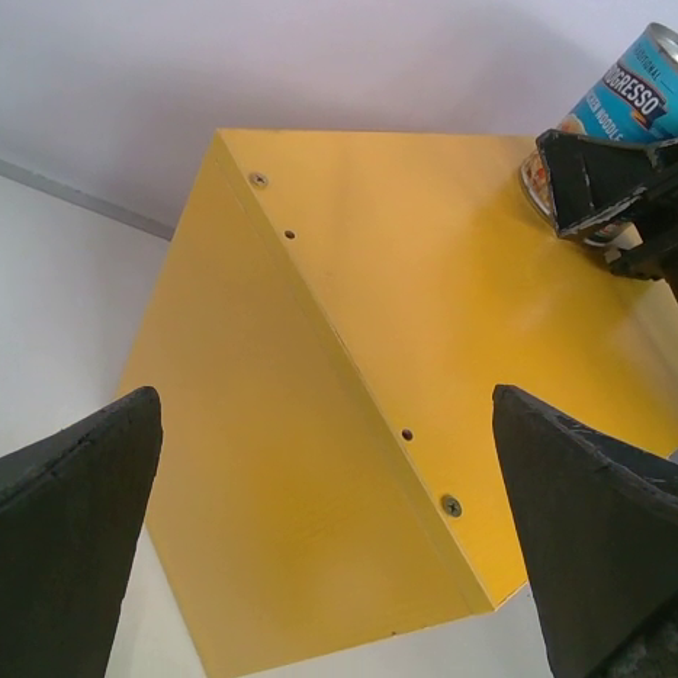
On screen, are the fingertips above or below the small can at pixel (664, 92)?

below

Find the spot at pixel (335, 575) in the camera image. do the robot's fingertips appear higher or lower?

higher

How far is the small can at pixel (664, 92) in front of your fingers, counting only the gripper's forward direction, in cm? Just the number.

22.0

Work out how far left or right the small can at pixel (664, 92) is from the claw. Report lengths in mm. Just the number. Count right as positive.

+188

